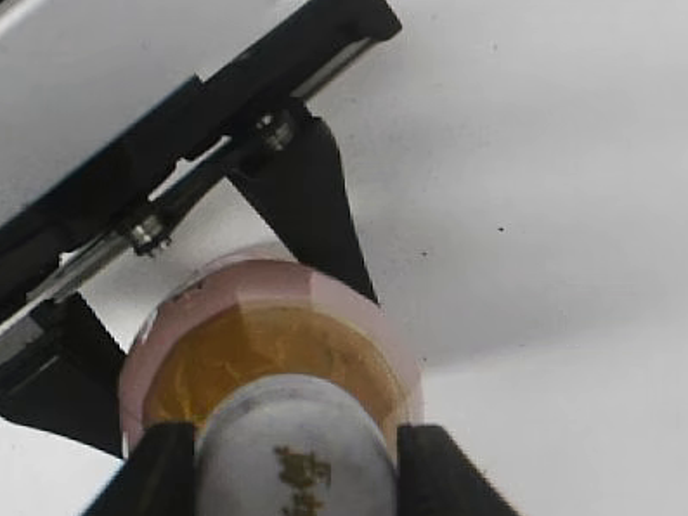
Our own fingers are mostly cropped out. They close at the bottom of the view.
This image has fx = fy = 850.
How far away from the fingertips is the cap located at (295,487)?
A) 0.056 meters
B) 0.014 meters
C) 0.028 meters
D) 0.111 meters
B)

